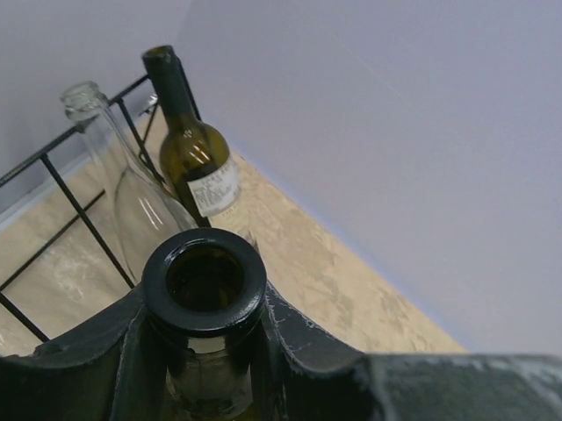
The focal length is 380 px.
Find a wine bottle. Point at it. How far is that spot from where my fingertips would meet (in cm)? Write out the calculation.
Where the fingertips would meet: at (211, 275), depth: about 14.8 cm
Wine bottle: at (198, 166), depth: about 37.1 cm
Ahead = object depth - fingertip depth = 37.1 - 14.8 = 22.3 cm
Right of the fingertips: about -2.4 cm
Down from the fingertips: about -6.9 cm
Total distance = sqrt(ahead^2 + right^2 + down^2) = sqrt(22.3^2 + (-2.4)^2 + (-6.9)^2) = 23.5 cm
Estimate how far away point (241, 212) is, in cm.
42.2
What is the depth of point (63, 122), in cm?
46.1
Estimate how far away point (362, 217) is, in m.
0.59
